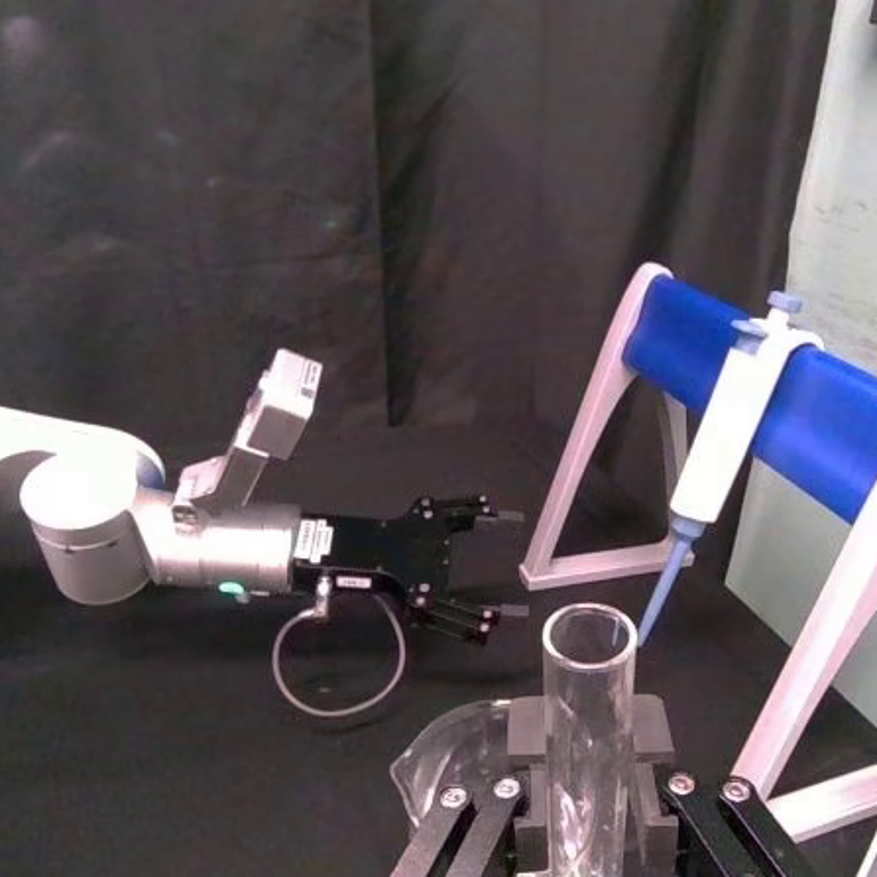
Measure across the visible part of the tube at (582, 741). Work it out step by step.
Actual size ≈ 1.5 cm
Opposite edges: (547, 741), (632, 741)
Size in pixels = 632 - 547 = 85 px
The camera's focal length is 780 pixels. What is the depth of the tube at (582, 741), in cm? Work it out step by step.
Depth = focal length × actual size / size in pixels = 780 × 1.5 / 85 = 13.8 cm
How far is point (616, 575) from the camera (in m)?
0.70
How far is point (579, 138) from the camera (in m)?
0.84
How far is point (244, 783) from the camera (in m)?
0.46
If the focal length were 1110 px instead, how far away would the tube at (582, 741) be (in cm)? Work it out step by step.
Depth = focal length × actual size / size in pixels = 1110 × 1.5 / 85 = 19.6 cm
